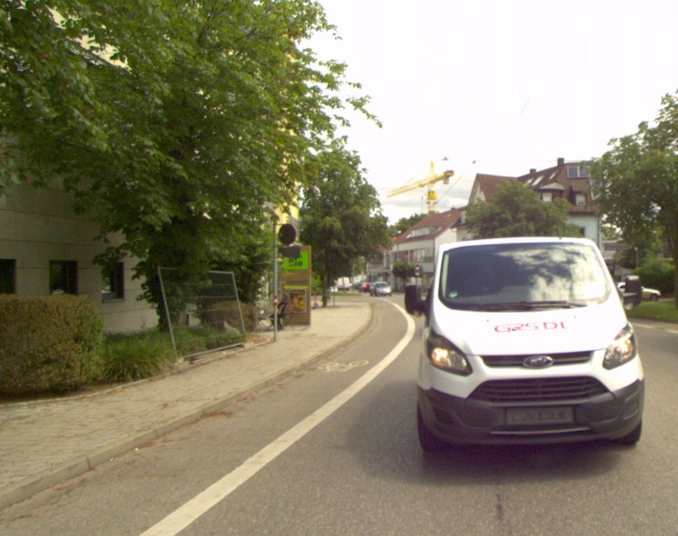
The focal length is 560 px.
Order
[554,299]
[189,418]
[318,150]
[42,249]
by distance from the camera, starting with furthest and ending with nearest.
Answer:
[318,150]
[42,249]
[189,418]
[554,299]

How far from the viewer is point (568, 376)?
3.95 meters

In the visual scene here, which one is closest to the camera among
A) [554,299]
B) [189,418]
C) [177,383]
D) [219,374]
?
[554,299]

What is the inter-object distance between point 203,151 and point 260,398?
5.47 metres

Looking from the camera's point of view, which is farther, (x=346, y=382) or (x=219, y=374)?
(x=219, y=374)

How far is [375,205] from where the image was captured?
115ft

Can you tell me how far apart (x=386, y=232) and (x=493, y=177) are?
28.9 meters

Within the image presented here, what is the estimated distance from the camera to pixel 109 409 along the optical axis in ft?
29.7

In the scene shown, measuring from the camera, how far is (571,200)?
46.7 m

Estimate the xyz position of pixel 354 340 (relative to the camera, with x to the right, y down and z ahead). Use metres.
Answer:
(0.63, 2.12, 16.73)

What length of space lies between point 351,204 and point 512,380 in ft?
102

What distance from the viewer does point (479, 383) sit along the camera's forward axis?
410 cm

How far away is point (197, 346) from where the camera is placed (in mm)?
12859

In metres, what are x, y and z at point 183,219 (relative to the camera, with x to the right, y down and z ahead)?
(-2.92, -0.99, 12.67)

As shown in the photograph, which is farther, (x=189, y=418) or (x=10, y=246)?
(x=10, y=246)

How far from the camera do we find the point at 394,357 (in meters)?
12.7

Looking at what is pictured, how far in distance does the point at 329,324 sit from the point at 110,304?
943cm

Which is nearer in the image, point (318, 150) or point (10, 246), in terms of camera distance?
point (10, 246)

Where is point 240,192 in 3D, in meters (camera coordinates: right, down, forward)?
(-1.69, -1.45, 11.66)

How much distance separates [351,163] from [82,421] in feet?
100

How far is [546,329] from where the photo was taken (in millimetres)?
4286

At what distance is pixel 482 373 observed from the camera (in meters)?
4.01

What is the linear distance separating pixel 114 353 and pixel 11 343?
7.22 ft
